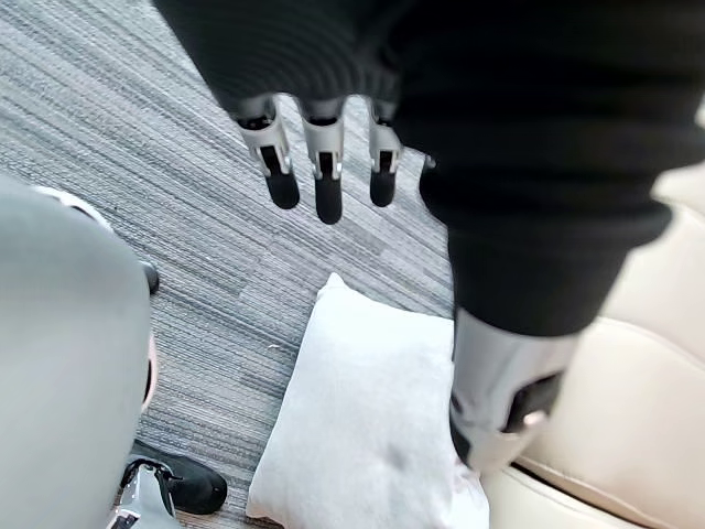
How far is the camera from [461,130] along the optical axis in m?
0.057

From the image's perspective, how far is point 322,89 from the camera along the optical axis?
0.254 feet

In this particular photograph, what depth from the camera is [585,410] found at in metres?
0.390

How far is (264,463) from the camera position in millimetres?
515

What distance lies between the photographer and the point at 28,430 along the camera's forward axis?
11.9cm

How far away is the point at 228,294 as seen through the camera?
22.10 inches

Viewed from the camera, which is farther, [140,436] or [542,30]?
[140,436]

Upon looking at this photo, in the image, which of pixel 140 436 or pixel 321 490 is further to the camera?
pixel 140 436

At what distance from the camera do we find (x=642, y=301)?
1.349 feet

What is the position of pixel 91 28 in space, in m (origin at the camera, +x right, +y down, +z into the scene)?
(-0.409, -0.374, 0.505)

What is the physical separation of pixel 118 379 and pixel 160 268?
428mm

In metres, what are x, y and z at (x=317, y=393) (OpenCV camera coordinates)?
(-0.063, 0.175, 0.487)

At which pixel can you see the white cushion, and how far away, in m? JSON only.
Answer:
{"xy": [364, 430], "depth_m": 0.397}

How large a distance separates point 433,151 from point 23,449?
0.552 ft

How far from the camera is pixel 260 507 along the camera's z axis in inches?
19.61

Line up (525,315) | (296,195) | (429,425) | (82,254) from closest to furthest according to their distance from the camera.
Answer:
1. (525,315)
2. (82,254)
3. (296,195)
4. (429,425)

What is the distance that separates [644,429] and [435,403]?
0.759ft

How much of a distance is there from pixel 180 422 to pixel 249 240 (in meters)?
0.306
